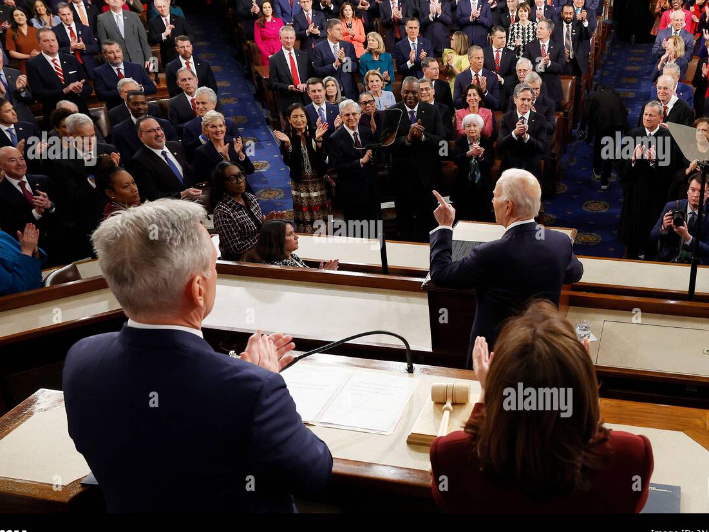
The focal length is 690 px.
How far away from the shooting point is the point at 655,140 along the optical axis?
15.9ft

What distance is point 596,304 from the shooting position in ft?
9.29

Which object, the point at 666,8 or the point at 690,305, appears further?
the point at 666,8

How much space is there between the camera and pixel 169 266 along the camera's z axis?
1256 mm

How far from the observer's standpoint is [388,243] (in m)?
3.92

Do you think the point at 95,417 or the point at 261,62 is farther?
the point at 261,62

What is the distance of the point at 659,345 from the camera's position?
8.39 feet

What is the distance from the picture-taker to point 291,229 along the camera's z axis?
3.41 metres

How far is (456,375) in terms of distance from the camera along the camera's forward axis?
205cm

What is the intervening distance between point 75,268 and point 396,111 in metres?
1.90

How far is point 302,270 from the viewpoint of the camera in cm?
327

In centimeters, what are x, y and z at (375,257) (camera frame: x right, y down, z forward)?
(11, -4, 376)

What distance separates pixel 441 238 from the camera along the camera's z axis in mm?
2606

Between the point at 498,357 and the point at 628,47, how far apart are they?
10.2 m

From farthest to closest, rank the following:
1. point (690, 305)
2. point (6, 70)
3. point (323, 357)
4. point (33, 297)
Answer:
1. point (6, 70)
2. point (33, 297)
3. point (690, 305)
4. point (323, 357)

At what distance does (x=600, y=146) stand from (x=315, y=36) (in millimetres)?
3347

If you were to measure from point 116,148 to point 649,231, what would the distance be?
393cm

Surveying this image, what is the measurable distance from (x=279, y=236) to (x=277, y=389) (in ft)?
6.98

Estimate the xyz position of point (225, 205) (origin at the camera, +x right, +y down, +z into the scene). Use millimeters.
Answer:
(-734, -347, 3902)

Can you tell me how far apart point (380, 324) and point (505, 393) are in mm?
1686

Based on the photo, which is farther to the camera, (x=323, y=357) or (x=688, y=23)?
(x=688, y=23)

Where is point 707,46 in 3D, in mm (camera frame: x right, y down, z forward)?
(3280, -2044, 6402)

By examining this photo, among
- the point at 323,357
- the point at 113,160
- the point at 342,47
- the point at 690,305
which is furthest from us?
the point at 342,47
